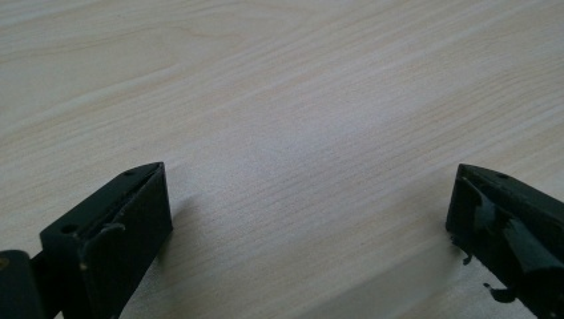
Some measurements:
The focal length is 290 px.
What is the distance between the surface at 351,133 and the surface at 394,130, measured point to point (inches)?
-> 0.7 in
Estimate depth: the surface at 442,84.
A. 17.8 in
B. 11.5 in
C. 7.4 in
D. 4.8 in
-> D.
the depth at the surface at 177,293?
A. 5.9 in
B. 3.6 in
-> B.
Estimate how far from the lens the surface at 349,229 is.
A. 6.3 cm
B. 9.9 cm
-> B.
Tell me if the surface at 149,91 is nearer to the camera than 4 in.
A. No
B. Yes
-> A.
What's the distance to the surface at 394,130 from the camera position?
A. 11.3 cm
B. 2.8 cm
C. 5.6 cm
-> A.
